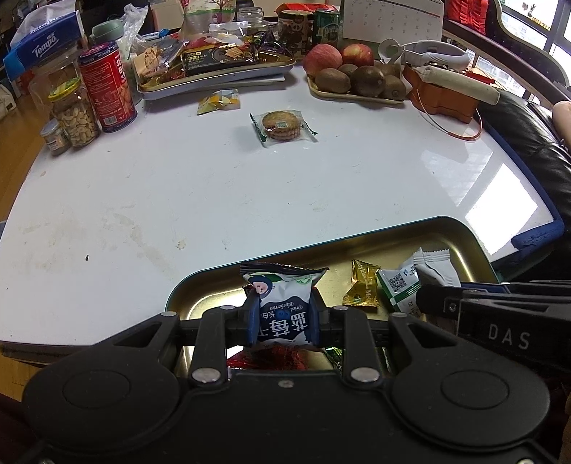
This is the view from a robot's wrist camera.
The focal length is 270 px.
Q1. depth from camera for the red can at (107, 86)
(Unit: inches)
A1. about 12.5 in

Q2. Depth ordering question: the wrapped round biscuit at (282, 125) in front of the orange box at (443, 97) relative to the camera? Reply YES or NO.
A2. YES

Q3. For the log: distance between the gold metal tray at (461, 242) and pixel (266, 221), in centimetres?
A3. about 21.9 cm

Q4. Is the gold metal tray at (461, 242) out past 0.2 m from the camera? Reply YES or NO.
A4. YES

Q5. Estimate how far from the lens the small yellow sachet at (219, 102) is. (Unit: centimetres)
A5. about 40.0 cm

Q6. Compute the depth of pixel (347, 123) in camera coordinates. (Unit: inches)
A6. about 15.7 in

